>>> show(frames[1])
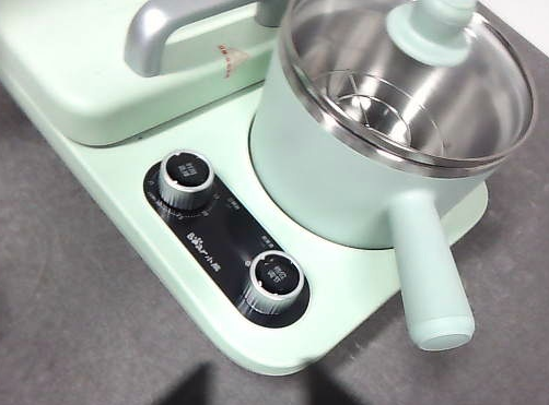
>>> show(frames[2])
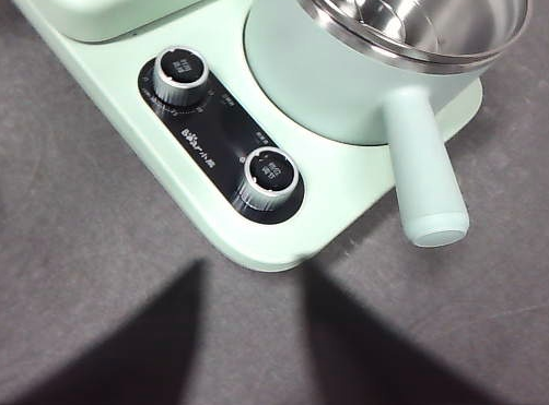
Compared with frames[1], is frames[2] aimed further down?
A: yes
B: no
A
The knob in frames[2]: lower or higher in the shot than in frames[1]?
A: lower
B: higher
B
